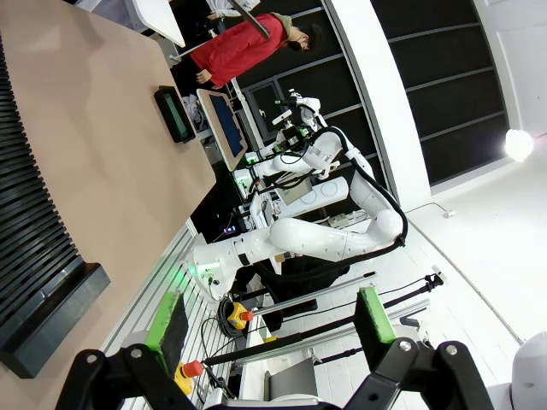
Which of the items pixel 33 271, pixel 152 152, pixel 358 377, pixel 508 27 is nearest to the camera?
pixel 33 271

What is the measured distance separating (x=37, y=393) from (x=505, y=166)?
643.7cm

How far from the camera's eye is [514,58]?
11.582ft

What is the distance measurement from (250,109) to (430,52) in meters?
3.125

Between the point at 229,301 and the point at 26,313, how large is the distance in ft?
3.108

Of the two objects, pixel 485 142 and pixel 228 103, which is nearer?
pixel 228 103

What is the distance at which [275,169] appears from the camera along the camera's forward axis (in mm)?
2122

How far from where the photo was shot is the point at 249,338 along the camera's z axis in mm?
1146

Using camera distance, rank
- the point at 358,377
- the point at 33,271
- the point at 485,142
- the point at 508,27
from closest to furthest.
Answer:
the point at 33,271, the point at 358,377, the point at 508,27, the point at 485,142

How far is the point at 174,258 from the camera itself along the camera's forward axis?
93.9cm

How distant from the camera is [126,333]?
0.588 m

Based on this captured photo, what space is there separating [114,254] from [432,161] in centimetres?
540.3

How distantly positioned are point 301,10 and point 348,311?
4.302m

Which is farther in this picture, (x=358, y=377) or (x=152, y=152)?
(x=358, y=377)

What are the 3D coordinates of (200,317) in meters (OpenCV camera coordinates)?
(-0.234, 0.347, 0.940)

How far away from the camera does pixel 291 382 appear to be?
103.5 cm

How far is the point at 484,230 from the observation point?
349.8 centimetres

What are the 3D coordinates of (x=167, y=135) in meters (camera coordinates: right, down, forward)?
(-0.298, -0.211, 0.829)

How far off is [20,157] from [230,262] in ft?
2.659

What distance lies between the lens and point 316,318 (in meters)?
3.454

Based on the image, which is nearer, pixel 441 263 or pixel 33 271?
pixel 33 271

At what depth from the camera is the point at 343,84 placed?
4.528 m

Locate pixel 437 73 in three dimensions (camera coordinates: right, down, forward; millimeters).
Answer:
(2706, -2242, 4275)
